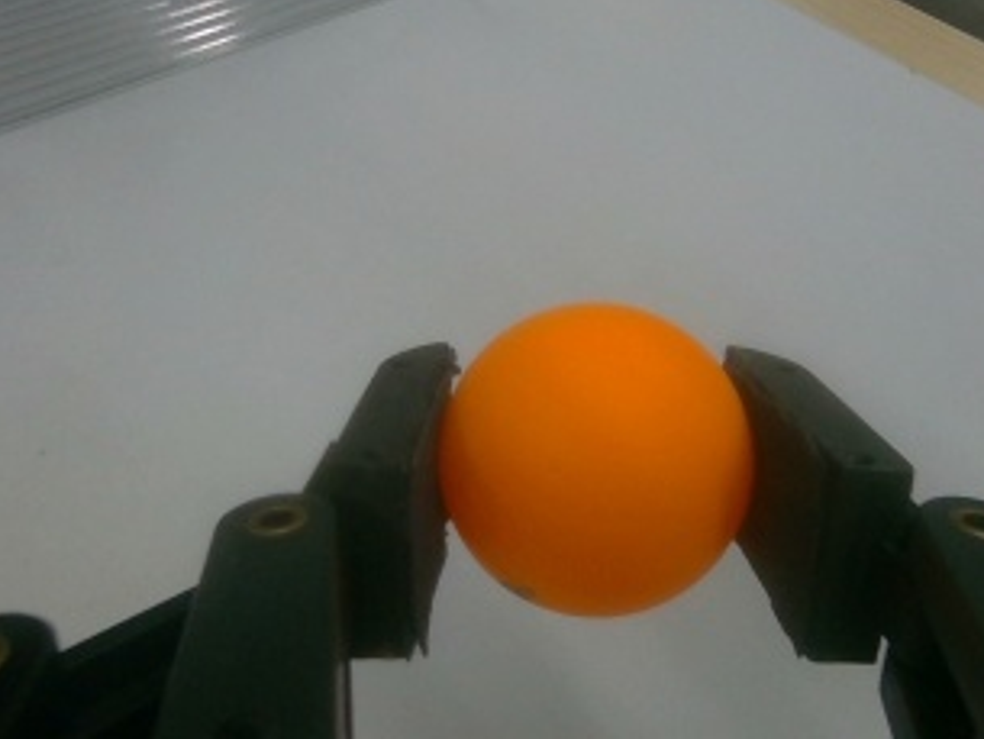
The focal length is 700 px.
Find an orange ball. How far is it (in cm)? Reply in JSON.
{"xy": [595, 466], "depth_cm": 7.4}
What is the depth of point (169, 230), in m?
0.233
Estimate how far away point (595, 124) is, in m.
0.276
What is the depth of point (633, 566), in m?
0.076
